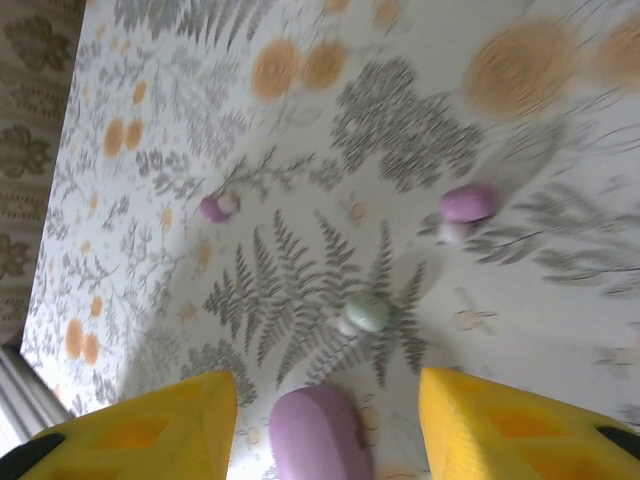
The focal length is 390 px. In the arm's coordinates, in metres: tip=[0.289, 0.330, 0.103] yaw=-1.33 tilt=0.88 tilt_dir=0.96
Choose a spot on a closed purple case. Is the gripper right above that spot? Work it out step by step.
Closed purple case: at (315, 435)
Where the gripper would land: (459, 353)
Gap right in the image ~ -0.055 m
Gap up in the image ~ -0.035 m
Image right, in the arm's axes = (cos(yaw), sin(yaw)) = (cos(-1.33), sin(-1.33)) = (0.238, -0.971)
Image up, in the arm's axes = (-sin(yaw), cos(yaw)) = (0.971, 0.238)
Move = gap right * image right + gap up * image up = -0.055 * (0.238, -0.971) + (-0.035) * (0.971, 0.238) = (-0.047, 0.045) m
New position = tip + move = (0.289, 0.330) + (-0.047, 0.045) = (0.242, 0.375) m
Distance to move = sqrt((-0.047)**2 + 0.045**2) = 0.065 m
Lined up (within 0.02 m)? 0.065 >= 0.02, so no
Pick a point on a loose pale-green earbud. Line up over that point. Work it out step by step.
Loose pale-green earbud: at (368, 312)
Where the gripper would land: (459, 353)
Gap right in the image ~ -0.035 m
Gap up in the image ~ 0.018 m
Image right, in the arm's axes = (cos(yaw), sin(yaw)) = (cos(-1.33), sin(-1.33)) = (0.238, -0.971)
Image up, in the arm's axes = (-sin(yaw), cos(yaw)) = (0.971, 0.238)
Move = gap right * image right + gap up * image up = -0.035 * (0.238, -0.971) + 0.018 * (0.971, 0.238) = (0.009, 0.038) m
New position = tip + move = (0.289, 0.330) + (0.009, 0.038) = (0.298, 0.368) m
Distance to move = sqrt(0.009**2 + 0.038**2) = 0.039 m
Lined up before moving (within 0.02 m)? 0.039 >= 0.02, so no
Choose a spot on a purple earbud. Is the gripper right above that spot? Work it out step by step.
Purple earbud: at (468, 202)
Where the gripper would land: (459, 353)
Gap right in the image ~ 0.014 m
Gap up in the image ~ 0.059 m
Image right, in the arm's axes = (cos(yaw), sin(yaw)) = (cos(-1.33), sin(-1.33)) = (0.238, -0.971)
Image up, in the arm's axes = (-sin(yaw), cos(yaw)) = (0.971, 0.238)
Move = gap right * image right + gap up * image up = 0.014 * (0.238, -0.971) + 0.059 * (0.971, 0.238) = (0.061, 0.000) m
New position = tip + move = (0.289, 0.330) + (0.061, 0.000) = (0.350, 0.330) m
Distance to move = sqrt(0.061**2 + 0.000**2) = 0.061 m
Lined up (within 0.02 m)? 0.061 >= 0.02, so no
